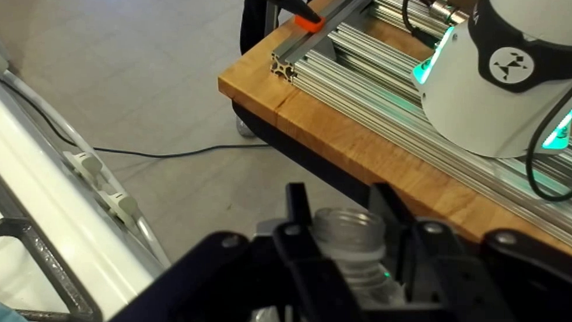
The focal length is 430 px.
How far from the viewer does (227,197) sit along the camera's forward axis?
149.7cm

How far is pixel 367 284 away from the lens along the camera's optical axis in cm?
15.1

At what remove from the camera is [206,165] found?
1.57 m

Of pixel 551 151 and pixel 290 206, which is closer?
pixel 290 206

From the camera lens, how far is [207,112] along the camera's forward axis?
1.71 metres

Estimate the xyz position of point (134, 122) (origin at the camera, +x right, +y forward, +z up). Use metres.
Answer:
(-0.598, 1.662, 0.154)

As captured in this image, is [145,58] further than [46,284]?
Yes

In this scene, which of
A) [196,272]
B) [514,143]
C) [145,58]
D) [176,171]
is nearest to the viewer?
[196,272]

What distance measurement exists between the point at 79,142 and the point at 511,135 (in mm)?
543

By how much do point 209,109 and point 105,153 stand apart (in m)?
0.43

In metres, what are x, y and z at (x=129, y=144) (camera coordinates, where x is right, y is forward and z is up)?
(-0.598, 1.598, 0.061)

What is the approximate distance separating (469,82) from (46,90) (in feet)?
5.77

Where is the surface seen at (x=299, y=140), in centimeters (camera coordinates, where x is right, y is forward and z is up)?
(1.8, 55.7, 2.7)

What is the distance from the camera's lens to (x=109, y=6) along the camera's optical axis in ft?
6.78

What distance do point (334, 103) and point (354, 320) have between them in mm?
481

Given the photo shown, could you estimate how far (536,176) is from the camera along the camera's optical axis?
18.61 inches

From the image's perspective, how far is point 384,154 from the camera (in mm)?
518

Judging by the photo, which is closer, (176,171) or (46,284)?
(46,284)

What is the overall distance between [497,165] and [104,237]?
41.3 cm

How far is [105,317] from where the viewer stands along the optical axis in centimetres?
35.1

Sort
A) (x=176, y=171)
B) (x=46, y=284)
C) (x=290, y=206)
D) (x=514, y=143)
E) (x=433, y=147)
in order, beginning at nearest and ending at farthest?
1. (x=290, y=206)
2. (x=46, y=284)
3. (x=514, y=143)
4. (x=433, y=147)
5. (x=176, y=171)

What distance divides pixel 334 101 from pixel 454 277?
0.46 metres

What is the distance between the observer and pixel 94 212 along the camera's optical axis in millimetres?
401
